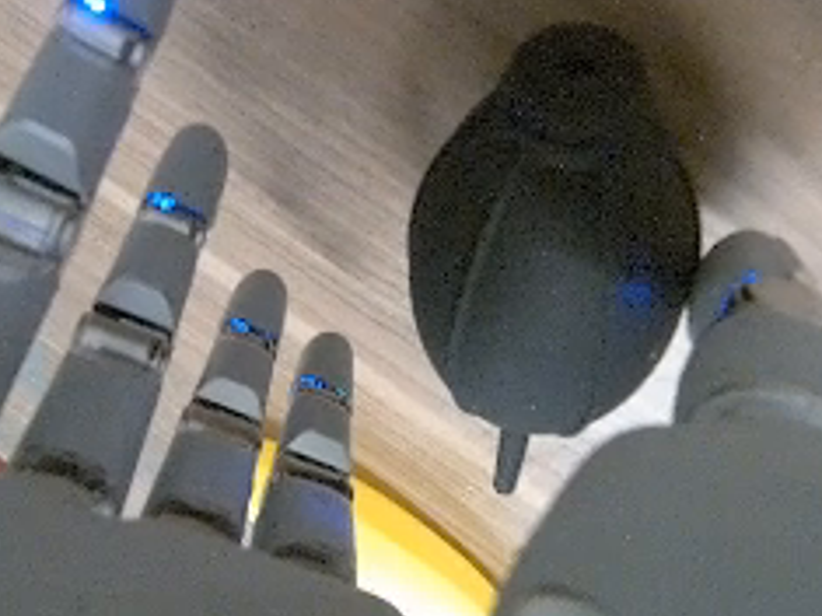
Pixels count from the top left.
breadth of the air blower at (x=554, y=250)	50 mm
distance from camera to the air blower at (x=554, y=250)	120 mm
